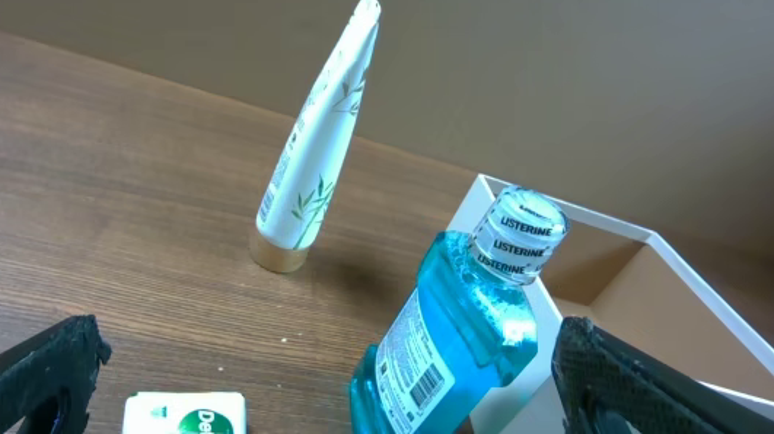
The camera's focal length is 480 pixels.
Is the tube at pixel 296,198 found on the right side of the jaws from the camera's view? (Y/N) N
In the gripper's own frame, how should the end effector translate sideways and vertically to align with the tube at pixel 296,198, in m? left: 0.023 m, down: 0.091 m
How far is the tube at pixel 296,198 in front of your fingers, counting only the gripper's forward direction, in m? 0.221 m
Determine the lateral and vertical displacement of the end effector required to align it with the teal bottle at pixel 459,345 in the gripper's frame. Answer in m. right: 0.058 m, down: 0.086 m
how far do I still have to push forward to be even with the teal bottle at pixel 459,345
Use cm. 8.1 cm
